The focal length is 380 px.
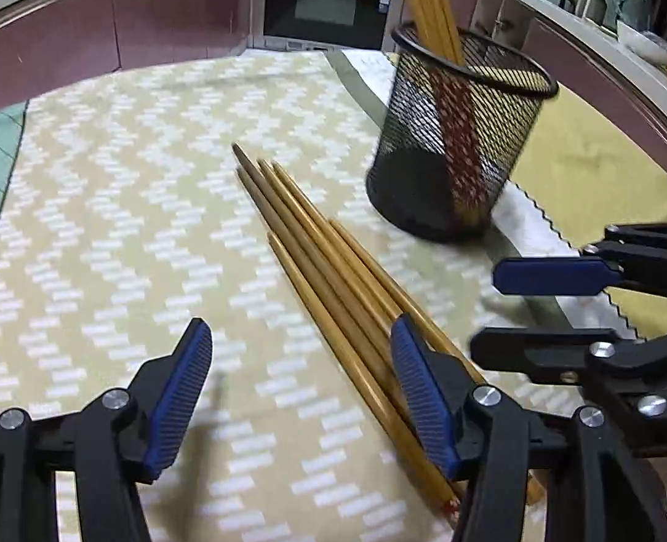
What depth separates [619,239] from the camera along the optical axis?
0.150 metres

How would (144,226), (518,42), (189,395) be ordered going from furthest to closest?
(518,42)
(144,226)
(189,395)

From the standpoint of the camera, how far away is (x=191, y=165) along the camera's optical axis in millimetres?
213

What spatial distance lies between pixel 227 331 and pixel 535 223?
20.2 centimetres

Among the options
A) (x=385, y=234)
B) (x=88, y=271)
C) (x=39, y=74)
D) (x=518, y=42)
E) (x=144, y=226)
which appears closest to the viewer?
(x=88, y=271)

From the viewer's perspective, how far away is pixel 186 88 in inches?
10.10

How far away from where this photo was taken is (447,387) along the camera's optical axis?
0.088m

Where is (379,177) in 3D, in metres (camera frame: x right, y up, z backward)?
(0.026, 0.051, -0.206)

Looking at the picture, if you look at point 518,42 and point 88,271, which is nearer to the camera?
point 88,271

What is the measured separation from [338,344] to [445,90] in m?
0.116

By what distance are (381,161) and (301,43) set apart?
7.490ft

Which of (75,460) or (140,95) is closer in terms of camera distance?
(75,460)

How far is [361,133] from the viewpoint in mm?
260

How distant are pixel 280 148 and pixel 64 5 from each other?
84.8 cm

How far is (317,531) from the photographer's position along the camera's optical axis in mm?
110

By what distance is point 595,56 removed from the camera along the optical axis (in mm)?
589

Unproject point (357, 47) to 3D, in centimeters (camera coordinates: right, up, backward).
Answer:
(16.9, 135.1, -202.0)

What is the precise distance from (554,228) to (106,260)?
10.75 inches

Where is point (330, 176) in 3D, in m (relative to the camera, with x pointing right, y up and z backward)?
(-0.002, 0.057, -0.226)

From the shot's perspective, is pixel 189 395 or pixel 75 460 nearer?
pixel 75 460

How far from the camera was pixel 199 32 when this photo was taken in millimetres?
1350

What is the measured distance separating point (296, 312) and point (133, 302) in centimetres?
7.3

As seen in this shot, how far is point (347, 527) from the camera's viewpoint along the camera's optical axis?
112 millimetres
